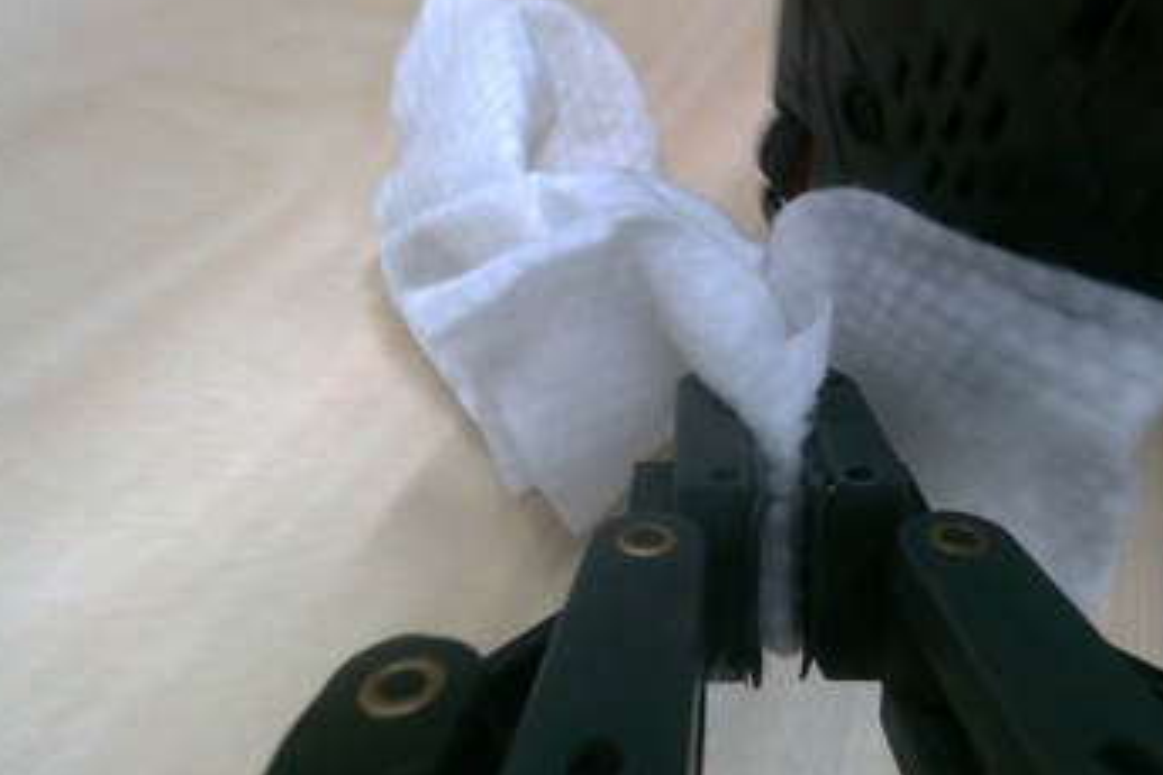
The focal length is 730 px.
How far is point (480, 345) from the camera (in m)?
0.102
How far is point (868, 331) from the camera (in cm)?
9.5
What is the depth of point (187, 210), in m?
0.124
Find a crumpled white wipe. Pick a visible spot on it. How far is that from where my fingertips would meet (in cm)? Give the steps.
Where the fingertips would meet: pixel (753, 426), depth ≈ 11.4 cm
Crumpled white wipe: pixel (598, 294), depth ≈ 9.7 cm
Forward = object depth − fingertip depth = 9.7 − 11.4 = -1.7 cm
Right of the fingertips ≈ -2.2 cm
Down from the fingertips ≈ -1.8 cm
Straight-line distance = √(forward² + right² + down²) = √((-1.7)² + (-2.2)² + (-1.8)²) = 3.3 cm
